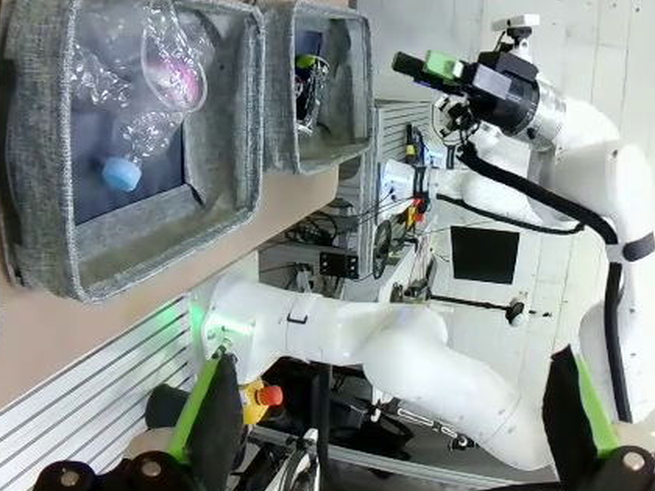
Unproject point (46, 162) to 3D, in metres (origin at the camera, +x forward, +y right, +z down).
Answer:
(0.336, -0.184, -0.052)

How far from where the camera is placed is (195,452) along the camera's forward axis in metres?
0.111

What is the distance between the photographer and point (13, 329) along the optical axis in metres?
0.399

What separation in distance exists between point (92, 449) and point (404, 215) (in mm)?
1767

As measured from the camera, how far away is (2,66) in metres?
0.327

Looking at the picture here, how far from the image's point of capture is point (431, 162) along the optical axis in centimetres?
222.5

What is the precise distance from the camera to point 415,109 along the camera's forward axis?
2400mm

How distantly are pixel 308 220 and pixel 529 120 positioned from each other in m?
1.627

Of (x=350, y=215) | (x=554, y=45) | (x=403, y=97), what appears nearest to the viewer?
(x=350, y=215)

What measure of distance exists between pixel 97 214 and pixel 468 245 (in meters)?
2.660

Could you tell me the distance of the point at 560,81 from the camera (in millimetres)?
3199

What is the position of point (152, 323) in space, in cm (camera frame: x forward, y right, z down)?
(82.8, -26.6, 11.9)

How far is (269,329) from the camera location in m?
0.922

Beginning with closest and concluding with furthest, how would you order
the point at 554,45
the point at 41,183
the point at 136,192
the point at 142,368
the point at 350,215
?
the point at 41,183 → the point at 136,192 → the point at 142,368 → the point at 350,215 → the point at 554,45

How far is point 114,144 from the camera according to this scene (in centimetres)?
47.8

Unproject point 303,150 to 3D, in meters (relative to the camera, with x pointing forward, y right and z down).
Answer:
(0.841, -0.037, -0.142)

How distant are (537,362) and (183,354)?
3.234 m

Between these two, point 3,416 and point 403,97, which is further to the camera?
point 403,97

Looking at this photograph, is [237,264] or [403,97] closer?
[237,264]

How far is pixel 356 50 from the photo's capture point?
86.2 centimetres

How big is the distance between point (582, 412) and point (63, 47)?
329 millimetres

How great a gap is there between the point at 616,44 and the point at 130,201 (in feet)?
11.080

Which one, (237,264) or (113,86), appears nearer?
(113,86)
